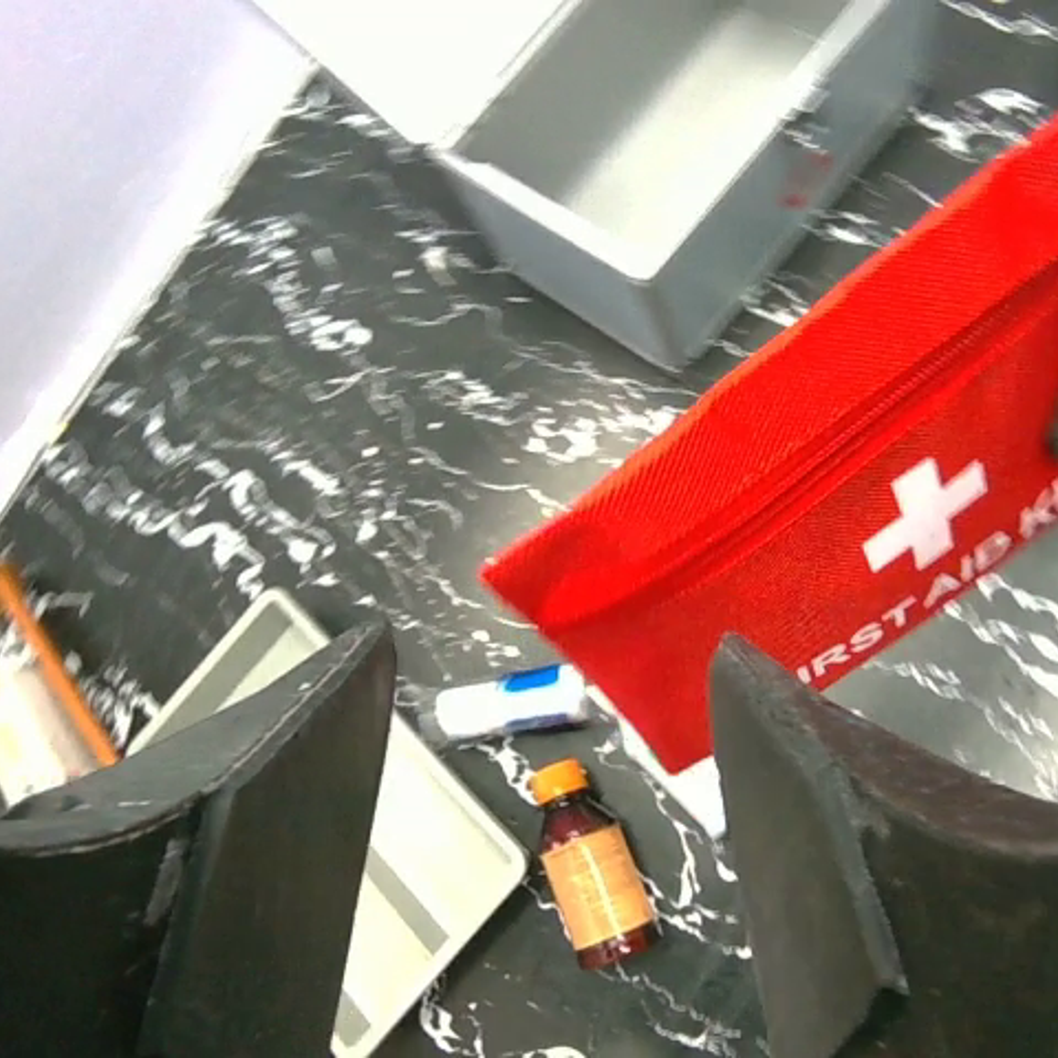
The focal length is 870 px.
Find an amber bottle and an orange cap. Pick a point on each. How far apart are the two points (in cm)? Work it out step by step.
Amber bottle: pixel (600, 893), depth ≈ 42.1 cm
Orange cap: pixel (565, 776), depth ≈ 45.1 cm
Gap across the image ≈ 5.2 cm
Depth gap = 45.1 − 42.1 = 3.0 cm
Straight-line distance = √(gap across the image² + depth gap²) = √(5.2² + 3.0²) = 6.0 cm
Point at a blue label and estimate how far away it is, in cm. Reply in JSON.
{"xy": [541, 677], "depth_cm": 47.6}
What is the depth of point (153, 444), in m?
0.639
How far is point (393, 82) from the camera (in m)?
0.488
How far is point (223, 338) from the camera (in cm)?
64.7
